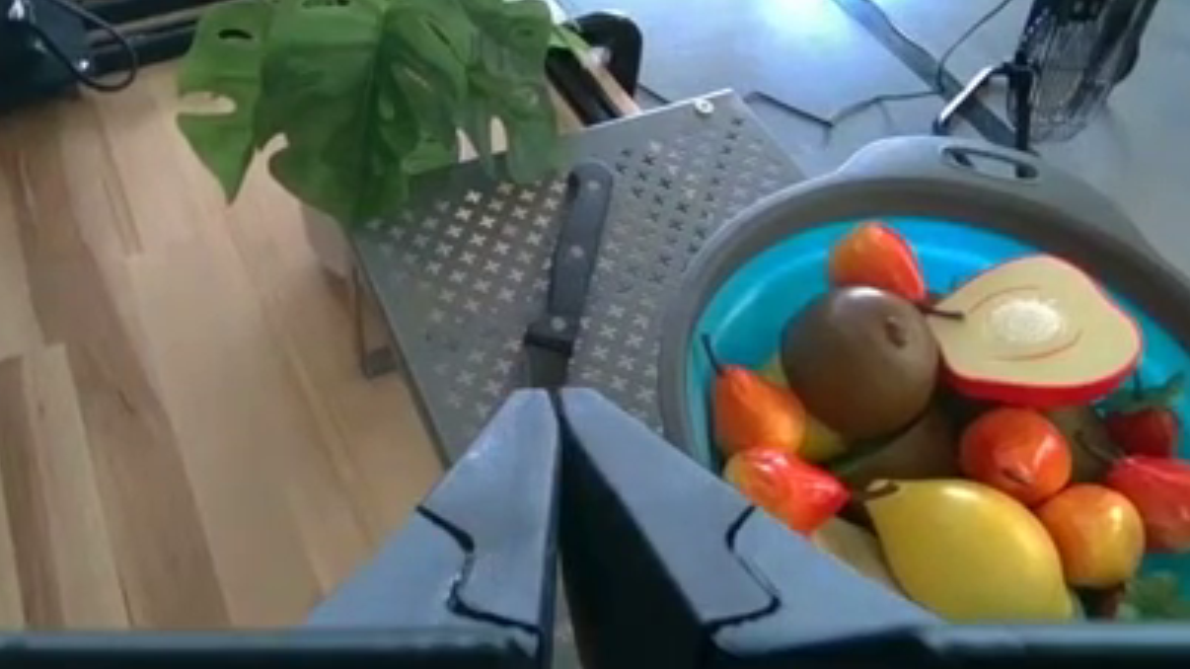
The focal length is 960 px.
Question: If an object sitting exactly at the photo's centre swapped places with the bowl near (984, 208), which way would the bowl near (984, 208) move, right or left?
1: left 2: right
Answer: 1

Question: In a horizontally flipped copy of this photo, which side would the potted plant be on compared with the kiwi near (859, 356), left or right?
1: left 2: right
Answer: 2

Question: To guide a person at the camera from the potted plant to the kiwi, do I say go right or left?
1: right 2: left
Answer: 1

Question: A vertical line starts at the photo's centre and slides sideways. To reach a side edge without ever crossing the bowl near (984, 208), which way should it slide, left or right?
1: left 2: right
Answer: 1

